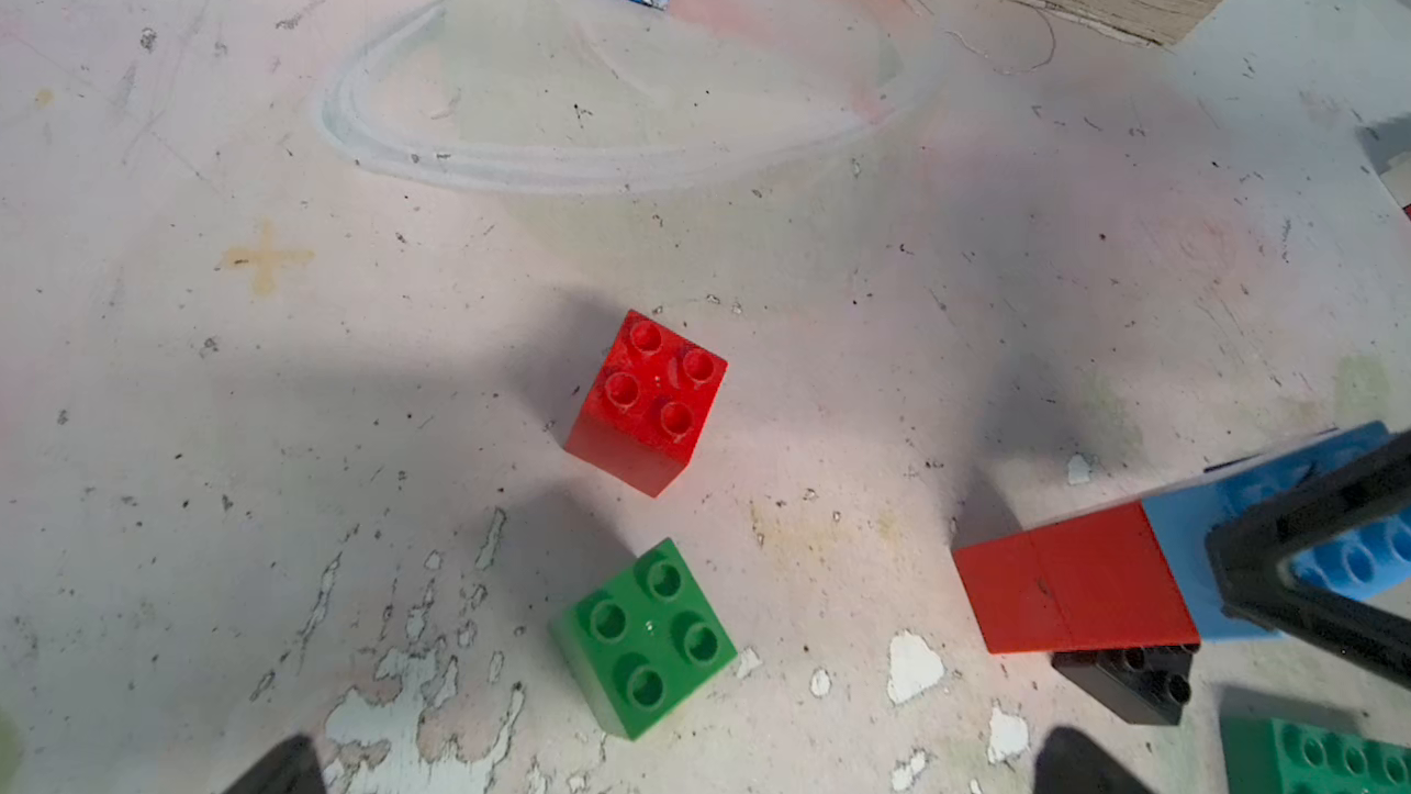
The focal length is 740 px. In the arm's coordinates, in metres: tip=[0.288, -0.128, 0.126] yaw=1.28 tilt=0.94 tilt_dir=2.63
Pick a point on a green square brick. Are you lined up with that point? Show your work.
Green square brick: at (645, 636)
Where the gripper would land, going straight down: (552, 715)
Offset right in the picture ≈ 0.015 m
Offset up in the picture ≈ 0.016 m
Picture right, in the arm's axes = (cos(yaw), sin(yaw)) = (cos(1.28), sin(1.28)) = (0.287, 0.958)
Picture up, in the arm's axes = (-sin(yaw), cos(yaw)) = (-0.958, 0.287)
Move = offset right × picture right + offset up × picture up = 0.015 × (0.287, 0.958) + 0.016 × (-0.958, 0.287) = (-0.011, 0.019) m
New position = tip + move = (0.288, -0.128) + (-0.011, 0.019) = (0.277, -0.109) m
Distance to move = √((-0.011)² + 0.019²) = 0.022 m
Lined up (within 0.02 m)? 0.022 ≥ 0.02, so no
